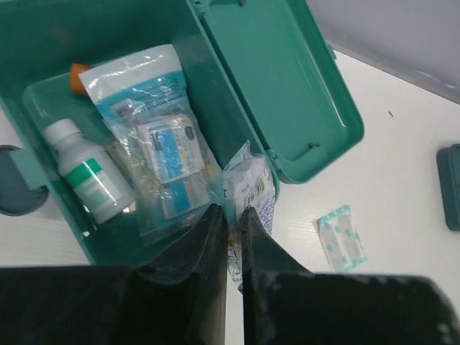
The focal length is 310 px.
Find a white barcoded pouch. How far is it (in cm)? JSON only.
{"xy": [249, 188], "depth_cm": 13.8}
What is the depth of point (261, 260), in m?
0.083
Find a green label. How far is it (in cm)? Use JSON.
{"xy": [89, 180], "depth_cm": 27.8}
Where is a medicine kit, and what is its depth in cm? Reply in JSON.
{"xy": [1, 50], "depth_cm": 23.3}
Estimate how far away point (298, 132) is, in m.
0.341
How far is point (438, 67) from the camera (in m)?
0.527
